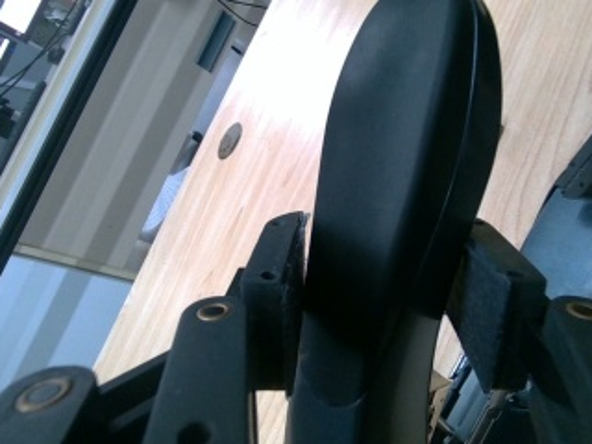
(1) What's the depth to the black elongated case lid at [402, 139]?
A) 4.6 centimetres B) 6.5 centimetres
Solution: B
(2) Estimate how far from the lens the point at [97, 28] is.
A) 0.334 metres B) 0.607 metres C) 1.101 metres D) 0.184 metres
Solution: C
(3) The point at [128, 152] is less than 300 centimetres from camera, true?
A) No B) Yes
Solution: B
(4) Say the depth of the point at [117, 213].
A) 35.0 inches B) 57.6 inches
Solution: B
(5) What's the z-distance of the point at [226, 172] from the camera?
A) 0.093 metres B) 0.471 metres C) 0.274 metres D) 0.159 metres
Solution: B
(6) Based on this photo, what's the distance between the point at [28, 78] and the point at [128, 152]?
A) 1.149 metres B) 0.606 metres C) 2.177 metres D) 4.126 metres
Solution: B
